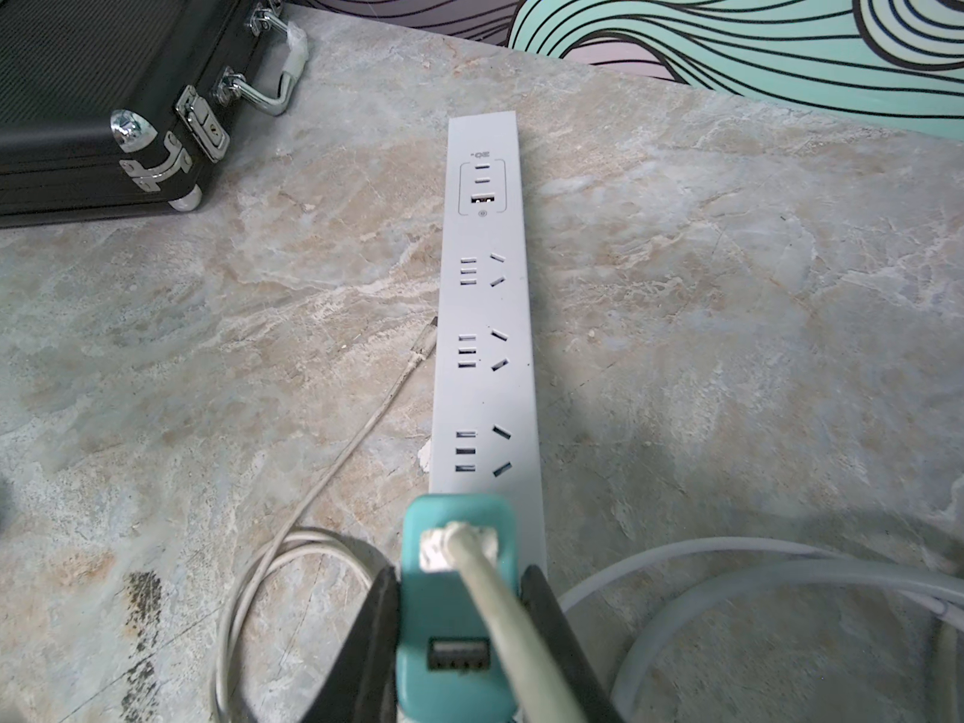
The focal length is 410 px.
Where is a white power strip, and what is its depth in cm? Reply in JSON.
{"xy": [485, 432], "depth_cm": 17.0}
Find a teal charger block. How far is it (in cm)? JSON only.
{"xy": [444, 694], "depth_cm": 6.8}
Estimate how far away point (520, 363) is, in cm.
18.3
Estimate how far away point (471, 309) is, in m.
0.198
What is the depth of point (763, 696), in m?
0.145
